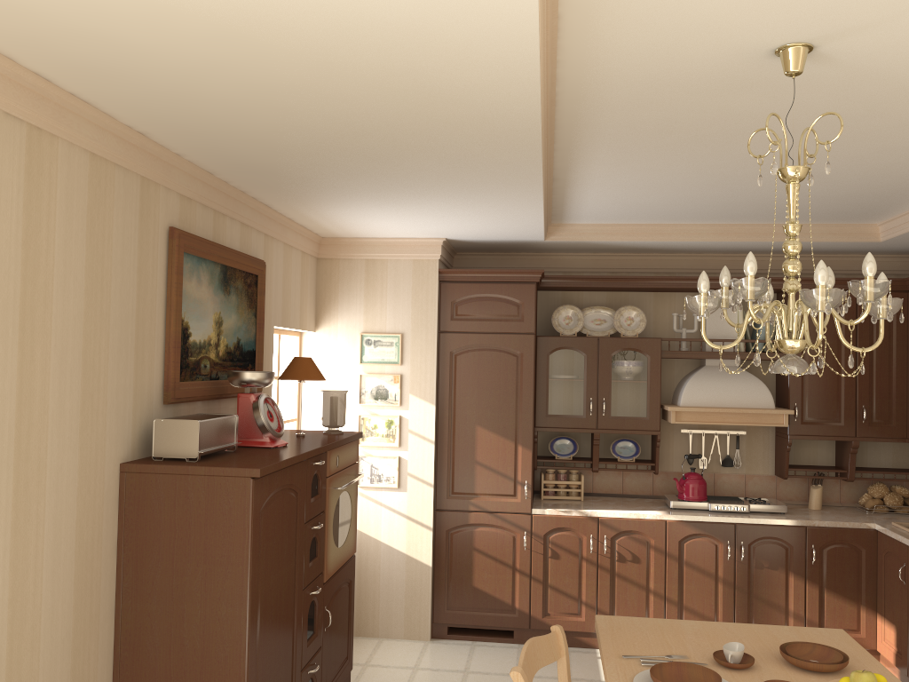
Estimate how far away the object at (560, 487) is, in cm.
526.0
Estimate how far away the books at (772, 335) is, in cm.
517.8
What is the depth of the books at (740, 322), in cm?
520.9
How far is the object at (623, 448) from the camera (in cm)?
525.6
